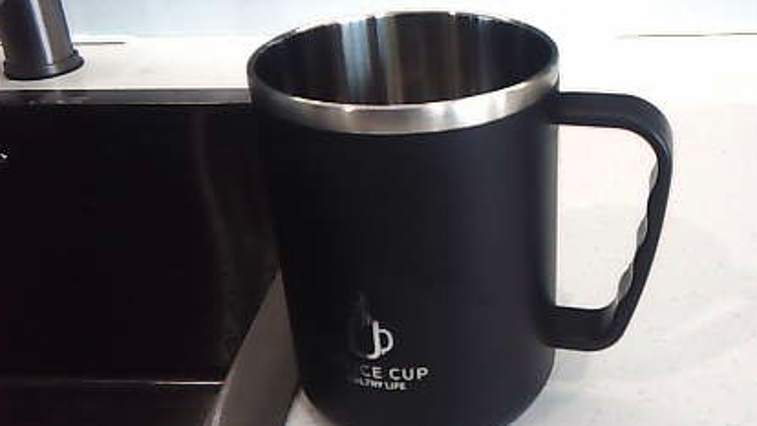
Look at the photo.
**I need the width of the mug @ column 410, row 123.**
0.105 m.

**The mug @ column 410, row 123 is how far from the camera?**
0.189 m.

